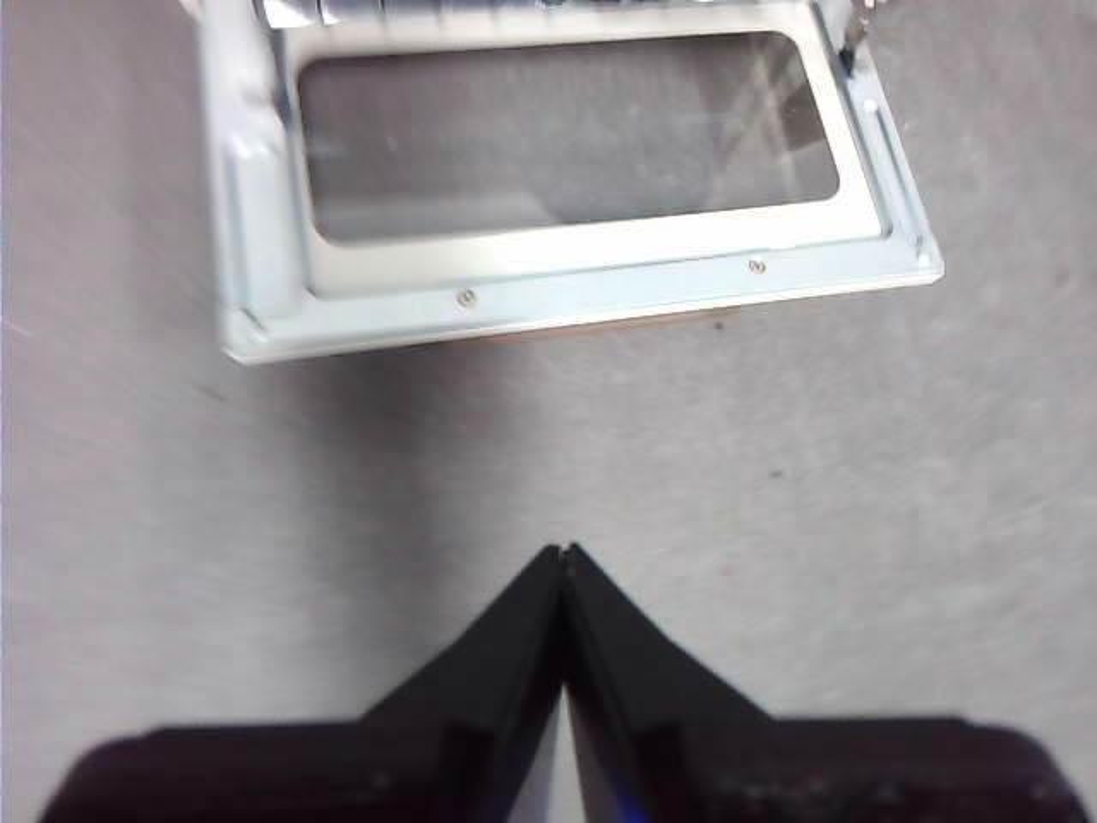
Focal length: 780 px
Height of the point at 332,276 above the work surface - 43 mm.
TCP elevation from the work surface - 184 mm.
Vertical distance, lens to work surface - 308 mm.
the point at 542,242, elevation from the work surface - 41 mm.
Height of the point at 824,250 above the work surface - 41 mm.
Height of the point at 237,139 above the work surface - 54 mm.
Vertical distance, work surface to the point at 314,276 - 43 mm.
